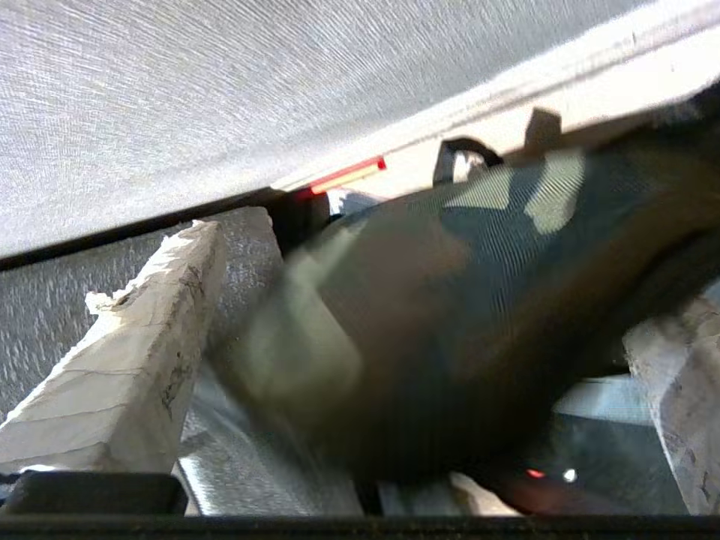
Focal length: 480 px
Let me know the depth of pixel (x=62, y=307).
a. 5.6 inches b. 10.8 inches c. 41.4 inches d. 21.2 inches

d.

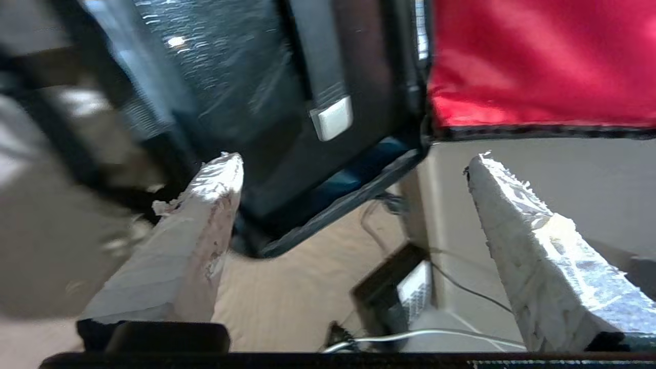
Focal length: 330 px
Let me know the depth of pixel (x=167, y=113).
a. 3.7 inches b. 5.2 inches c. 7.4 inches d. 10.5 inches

c.

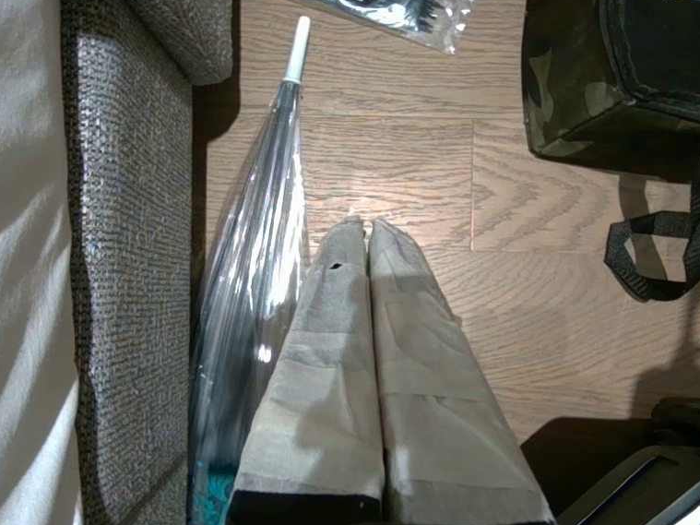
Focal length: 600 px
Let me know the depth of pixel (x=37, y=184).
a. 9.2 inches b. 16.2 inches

a.

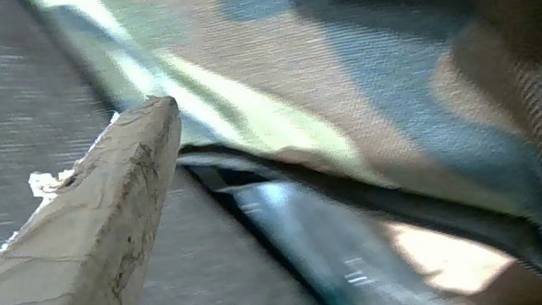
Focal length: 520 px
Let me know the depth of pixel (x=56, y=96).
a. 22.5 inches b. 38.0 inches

a.

